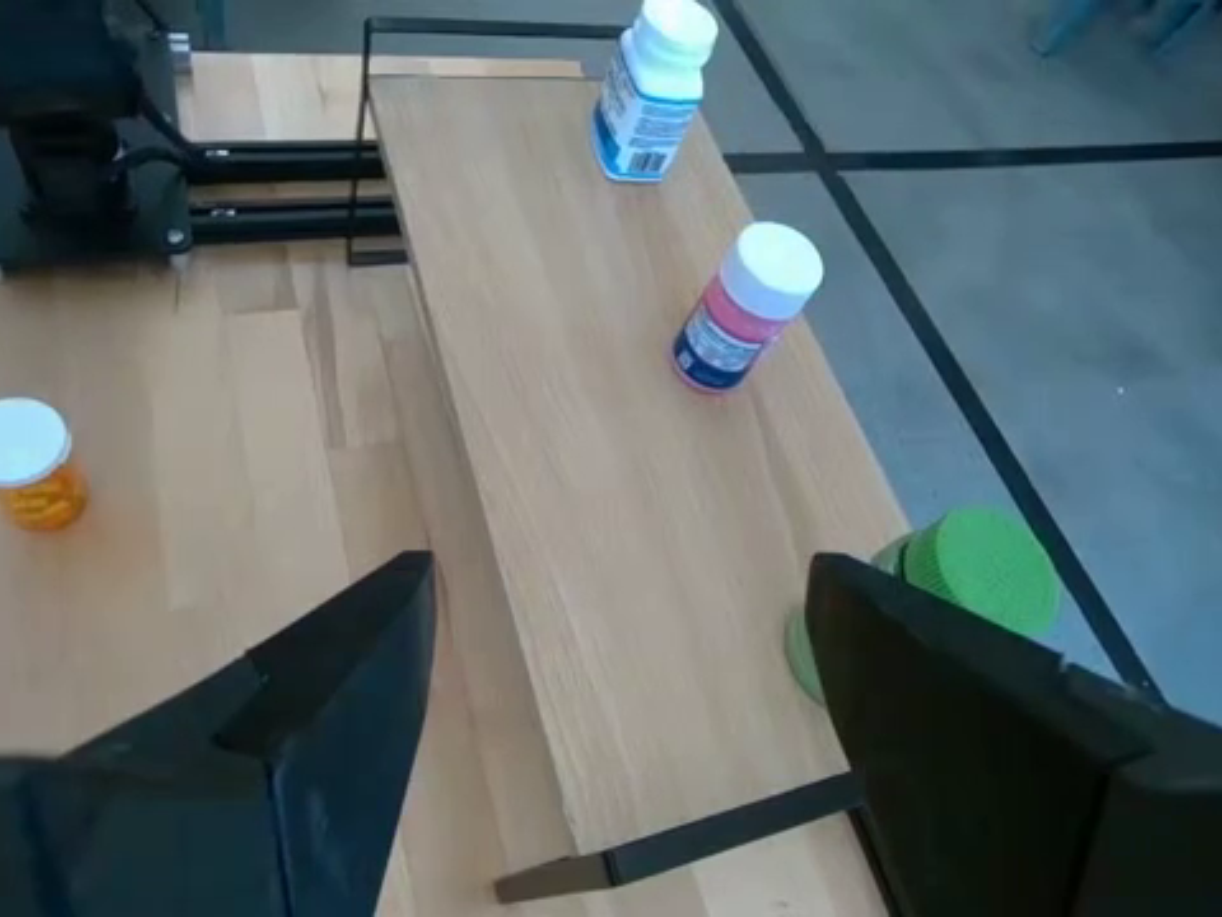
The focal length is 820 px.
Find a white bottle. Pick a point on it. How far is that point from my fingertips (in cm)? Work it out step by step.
Where the fingertips would meet: pixel (616, 591), depth ≈ 10.9 cm
White bottle: pixel (668, 42), depth ≈ 39.4 cm
Forward = object depth - fingertip depth = 39.4 - 10.9 = 28.5 cm
Right of the fingertips ≈ 5.3 cm
Down from the fingertips ≈ -21.6 cm
Straight-line distance = sqrt(forward^2 + right^2 + down^2) = sqrt(28.5^2 + 5.3^2 + (-21.6)^2) = 36.2 cm
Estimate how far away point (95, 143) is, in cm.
46.9
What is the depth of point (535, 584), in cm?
31.8
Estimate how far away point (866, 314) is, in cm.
171.5
